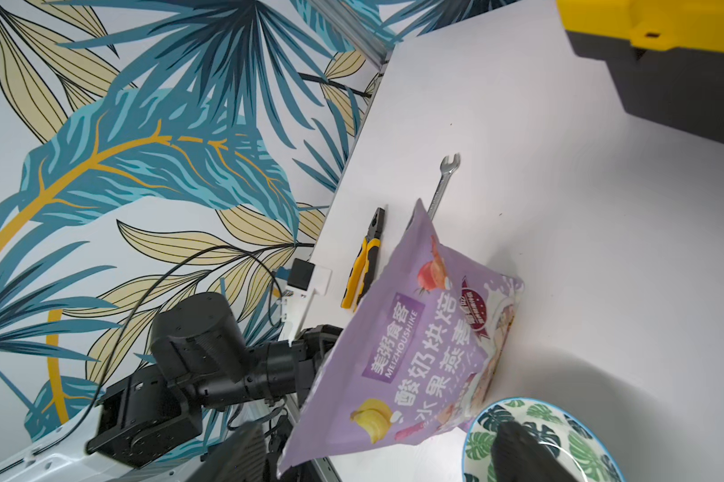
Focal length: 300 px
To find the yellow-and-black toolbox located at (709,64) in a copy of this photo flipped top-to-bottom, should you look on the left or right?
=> right
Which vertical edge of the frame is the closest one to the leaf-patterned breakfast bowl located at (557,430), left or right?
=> right
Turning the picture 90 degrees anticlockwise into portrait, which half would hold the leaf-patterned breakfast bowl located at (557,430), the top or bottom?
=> top
